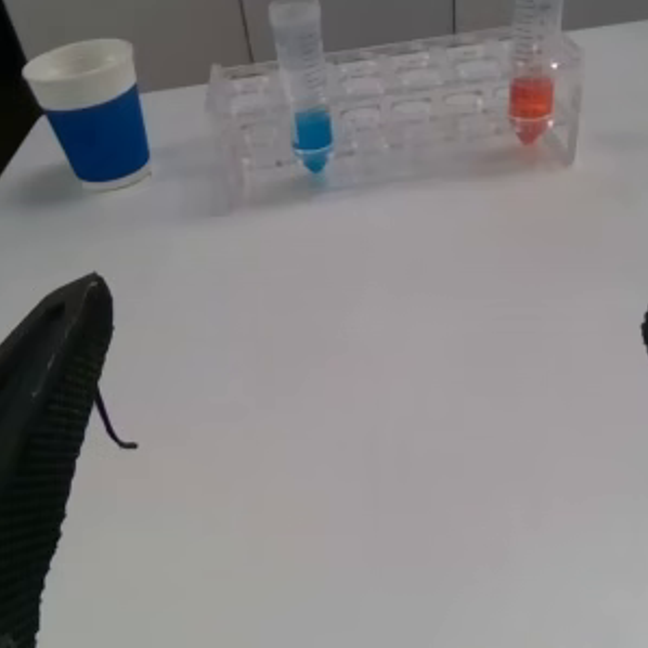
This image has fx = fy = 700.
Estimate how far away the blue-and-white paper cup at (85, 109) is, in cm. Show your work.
Real size ≈ 10.6 cm
Edge pixels: (74, 45), (99, 190)
Apparent size = √((99 − 74)² + (190 − 45)²) = 147 px
Depth = focal length × real size / apparent size = 700 × 10.6 / 147 = 50.5 cm
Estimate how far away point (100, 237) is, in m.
0.481
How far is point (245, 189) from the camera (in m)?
0.491
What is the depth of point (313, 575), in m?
0.271
